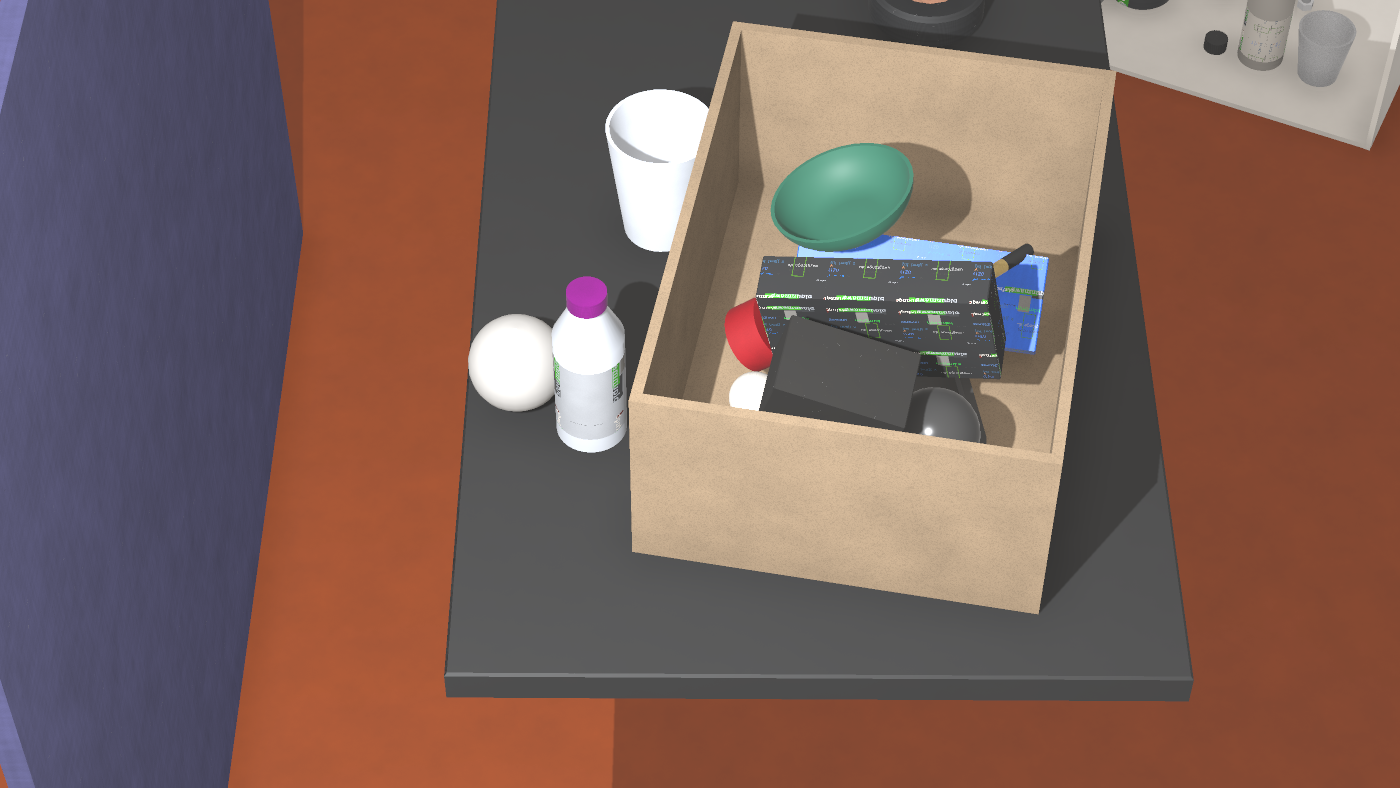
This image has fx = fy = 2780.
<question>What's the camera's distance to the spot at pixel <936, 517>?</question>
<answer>~1.95 m</answer>
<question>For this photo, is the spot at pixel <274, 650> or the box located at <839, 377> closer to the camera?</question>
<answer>the box located at <839, 377></answer>
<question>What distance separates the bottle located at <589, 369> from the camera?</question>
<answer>~2.04 m</answer>
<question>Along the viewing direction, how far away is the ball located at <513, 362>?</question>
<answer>~2.08 m</answer>
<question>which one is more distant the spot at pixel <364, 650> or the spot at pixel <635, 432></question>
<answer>the spot at pixel <364, 650></answer>
